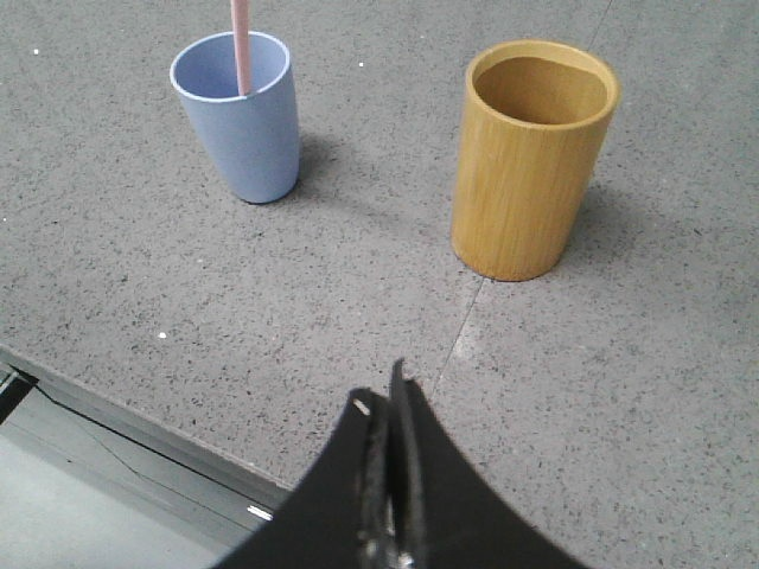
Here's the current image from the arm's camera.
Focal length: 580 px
Assess: is the blue cup narrow enough for a finger spread of 3.9 cm?
no
Imagine someone sliding the bamboo cylinder over to the blue cup. Right or left, in the image?
left
Does the bamboo cylinder have a width above 3 cm?
yes
